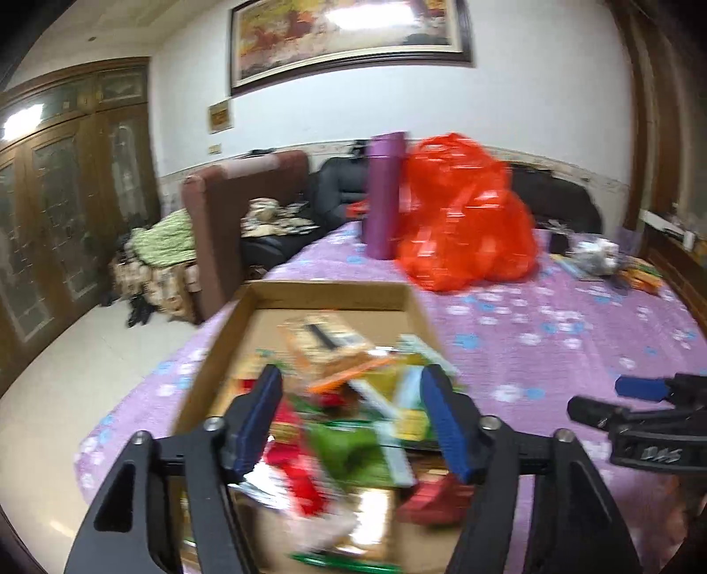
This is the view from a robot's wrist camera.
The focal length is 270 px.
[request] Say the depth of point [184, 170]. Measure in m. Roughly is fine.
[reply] Approximately 2.24 m.
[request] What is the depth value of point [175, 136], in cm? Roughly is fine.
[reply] Its depth is about 208 cm.
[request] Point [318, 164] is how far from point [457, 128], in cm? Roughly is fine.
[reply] Roughly 102 cm in a straight line.
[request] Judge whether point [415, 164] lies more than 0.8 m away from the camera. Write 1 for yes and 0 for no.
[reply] 0
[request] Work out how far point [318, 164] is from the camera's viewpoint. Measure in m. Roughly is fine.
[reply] I'd estimate 1.82 m.
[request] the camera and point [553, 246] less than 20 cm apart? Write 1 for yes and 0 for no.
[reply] 0
